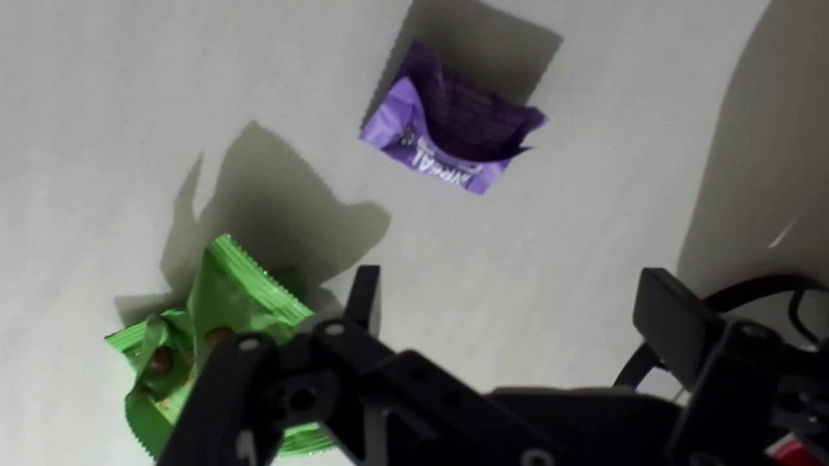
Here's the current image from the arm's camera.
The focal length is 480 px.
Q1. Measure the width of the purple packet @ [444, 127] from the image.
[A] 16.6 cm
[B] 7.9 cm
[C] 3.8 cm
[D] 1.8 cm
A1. C

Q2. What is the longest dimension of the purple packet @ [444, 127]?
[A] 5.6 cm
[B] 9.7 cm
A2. A

